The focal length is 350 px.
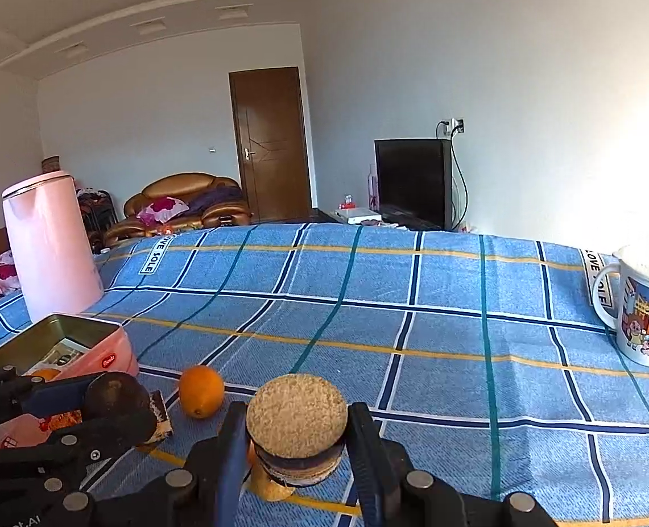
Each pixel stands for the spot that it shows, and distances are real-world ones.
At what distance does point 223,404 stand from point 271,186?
4.45 metres

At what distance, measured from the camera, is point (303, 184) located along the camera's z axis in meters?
4.61

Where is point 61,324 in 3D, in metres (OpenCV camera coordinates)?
(-0.301, 0.058, 0.313)

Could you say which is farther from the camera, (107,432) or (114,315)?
(114,315)

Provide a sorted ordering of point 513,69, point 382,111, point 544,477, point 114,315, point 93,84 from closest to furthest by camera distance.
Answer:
point 544,477 → point 114,315 → point 513,69 → point 382,111 → point 93,84

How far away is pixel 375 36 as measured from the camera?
7.072ft

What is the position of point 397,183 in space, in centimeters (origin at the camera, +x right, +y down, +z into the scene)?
(42.5, -47.2, 198.6)

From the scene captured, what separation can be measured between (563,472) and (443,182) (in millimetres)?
1517

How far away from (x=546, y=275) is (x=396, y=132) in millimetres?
2097

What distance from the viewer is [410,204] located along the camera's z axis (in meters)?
1.86

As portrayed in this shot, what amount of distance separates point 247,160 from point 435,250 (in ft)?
13.97

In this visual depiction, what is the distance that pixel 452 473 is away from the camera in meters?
0.16

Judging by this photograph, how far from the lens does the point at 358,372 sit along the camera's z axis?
0.867 feet

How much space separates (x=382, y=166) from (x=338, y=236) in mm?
1811

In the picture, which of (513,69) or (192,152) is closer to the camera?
(513,69)

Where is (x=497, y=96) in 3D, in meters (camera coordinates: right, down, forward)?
(0.746, -0.746, 1.251)

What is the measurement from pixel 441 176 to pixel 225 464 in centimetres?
162.9

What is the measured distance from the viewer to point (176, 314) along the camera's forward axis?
0.39 m

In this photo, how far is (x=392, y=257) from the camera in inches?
16.05

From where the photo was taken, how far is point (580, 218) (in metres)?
0.98

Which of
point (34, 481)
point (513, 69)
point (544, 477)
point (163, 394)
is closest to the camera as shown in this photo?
point (34, 481)

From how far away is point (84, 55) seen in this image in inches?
120.06
